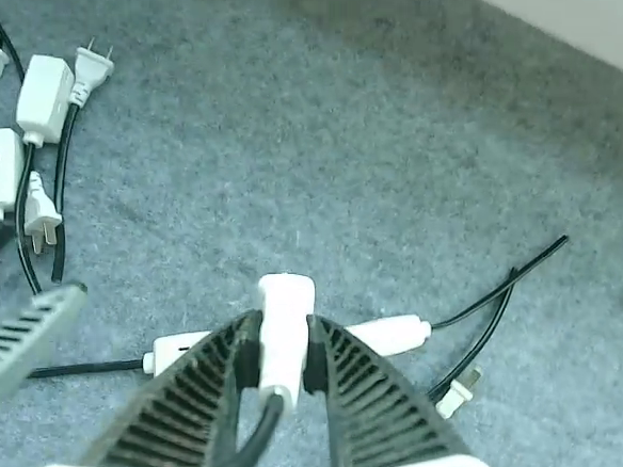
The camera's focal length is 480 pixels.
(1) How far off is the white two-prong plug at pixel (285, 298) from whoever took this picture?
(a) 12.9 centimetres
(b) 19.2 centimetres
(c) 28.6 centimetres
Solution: (a)
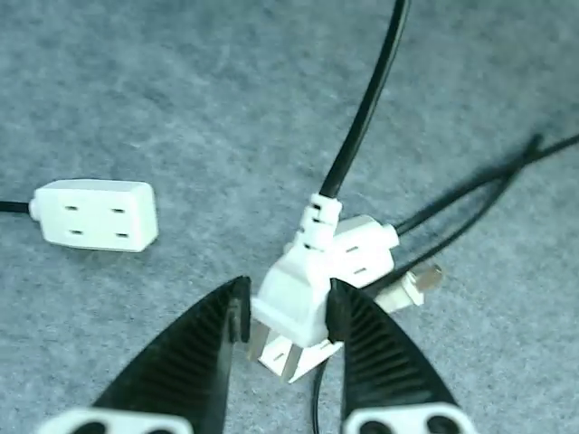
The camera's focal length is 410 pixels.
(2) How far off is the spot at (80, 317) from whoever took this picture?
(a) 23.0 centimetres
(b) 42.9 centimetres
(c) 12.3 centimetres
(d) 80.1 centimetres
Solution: (a)
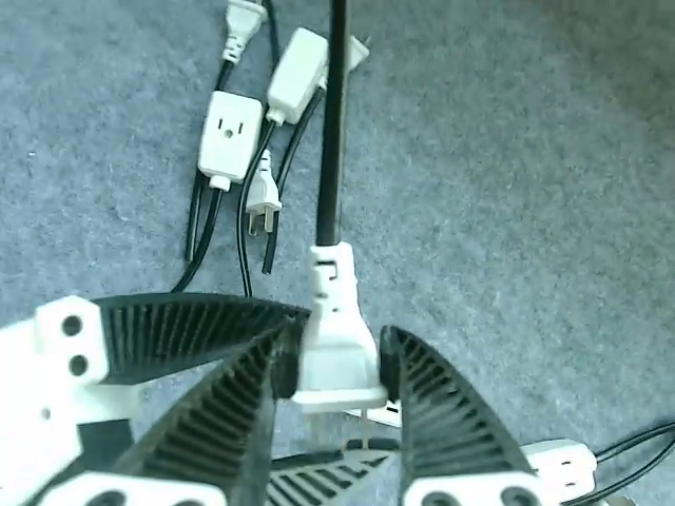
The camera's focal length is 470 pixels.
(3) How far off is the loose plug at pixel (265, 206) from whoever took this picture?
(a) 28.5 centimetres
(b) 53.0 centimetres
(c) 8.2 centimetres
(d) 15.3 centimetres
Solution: (a)
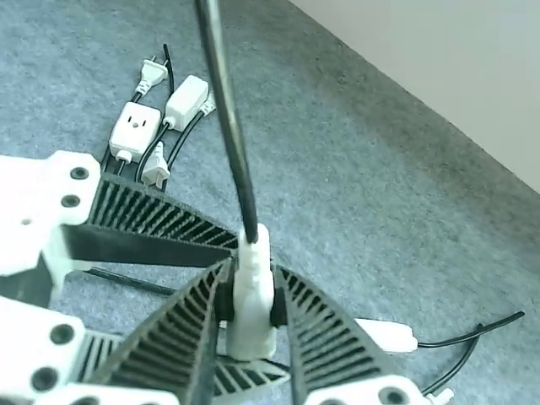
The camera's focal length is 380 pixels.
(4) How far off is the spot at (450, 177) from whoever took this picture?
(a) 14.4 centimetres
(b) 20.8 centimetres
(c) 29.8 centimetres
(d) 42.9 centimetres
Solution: (d)
